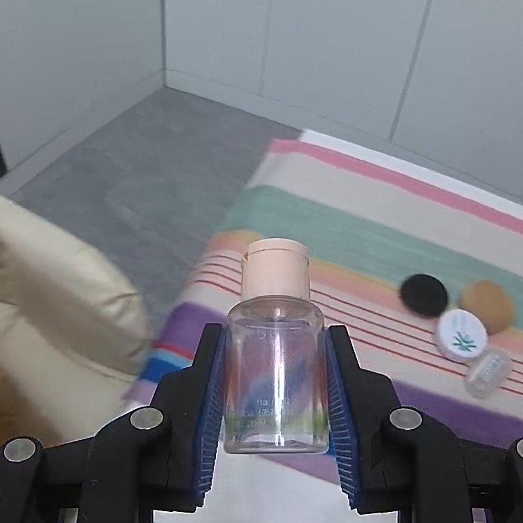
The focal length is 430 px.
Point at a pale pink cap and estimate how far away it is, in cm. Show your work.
Position in the image: (275, 264)
Edge pixels: (242, 269), (308, 269)
Size in the image = 308 − 242 = 66 px
Physical size ≈ 1.9 cm
Depth = focal length × physical size ÷ size in the image = 430 × 1.9 ÷ 66 = 12.4 cm
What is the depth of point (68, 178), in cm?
118.8
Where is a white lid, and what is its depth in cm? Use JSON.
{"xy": [460, 333], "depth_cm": 38.6}
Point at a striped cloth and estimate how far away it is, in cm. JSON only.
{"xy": [371, 223], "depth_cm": 50.4}
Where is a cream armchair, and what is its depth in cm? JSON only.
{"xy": [52, 311], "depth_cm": 36.4}
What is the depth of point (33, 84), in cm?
102.3
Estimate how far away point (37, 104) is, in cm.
107.2
